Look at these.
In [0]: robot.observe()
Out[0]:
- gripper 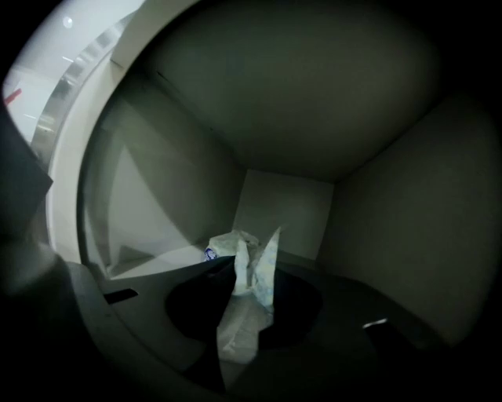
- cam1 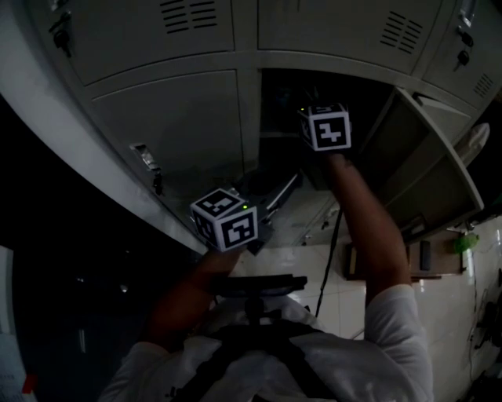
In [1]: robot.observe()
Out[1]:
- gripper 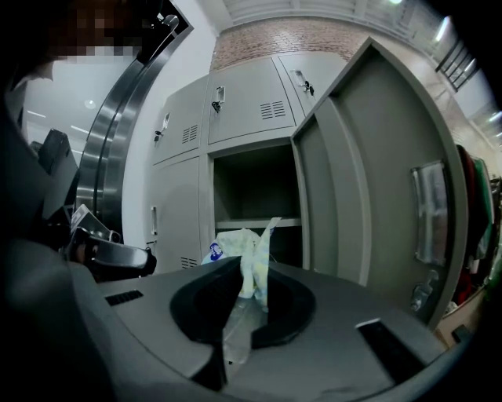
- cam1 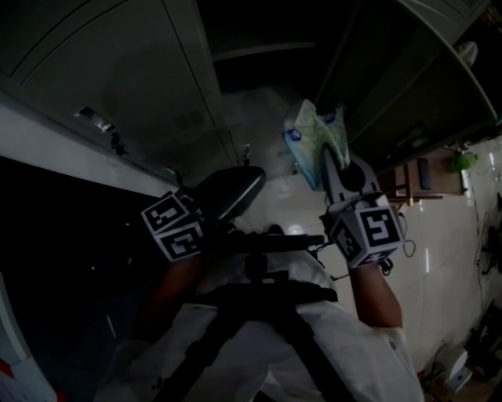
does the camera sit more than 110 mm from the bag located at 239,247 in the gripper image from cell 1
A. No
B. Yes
B.
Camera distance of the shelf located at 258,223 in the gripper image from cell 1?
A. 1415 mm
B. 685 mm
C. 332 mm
C.
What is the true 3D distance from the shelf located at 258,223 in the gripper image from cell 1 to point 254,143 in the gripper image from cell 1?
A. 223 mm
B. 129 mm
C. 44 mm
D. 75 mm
A.
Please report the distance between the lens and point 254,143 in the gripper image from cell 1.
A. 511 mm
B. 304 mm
B.
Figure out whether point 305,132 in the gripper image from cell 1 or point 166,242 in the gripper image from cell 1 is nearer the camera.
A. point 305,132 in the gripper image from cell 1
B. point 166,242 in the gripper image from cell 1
A.
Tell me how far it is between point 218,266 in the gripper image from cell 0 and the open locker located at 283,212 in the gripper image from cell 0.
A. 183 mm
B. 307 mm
B.
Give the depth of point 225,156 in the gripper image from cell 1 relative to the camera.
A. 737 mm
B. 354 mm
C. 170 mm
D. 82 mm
B.
